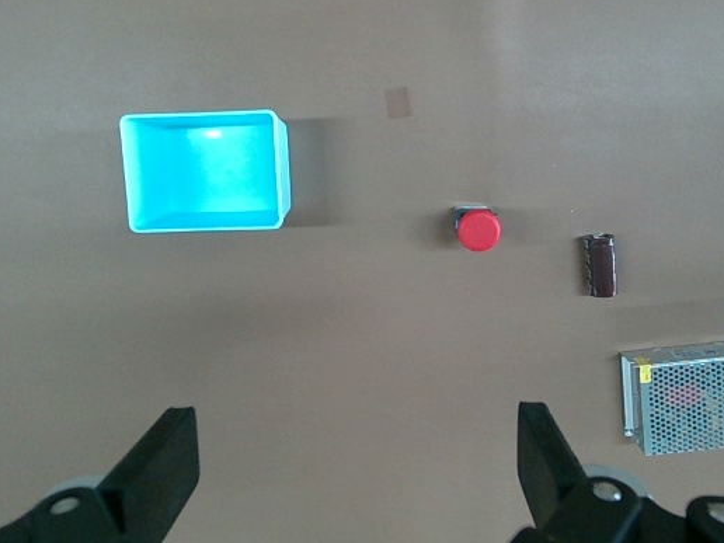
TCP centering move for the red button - right: 86mm, up: 21mm
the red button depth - 491mm
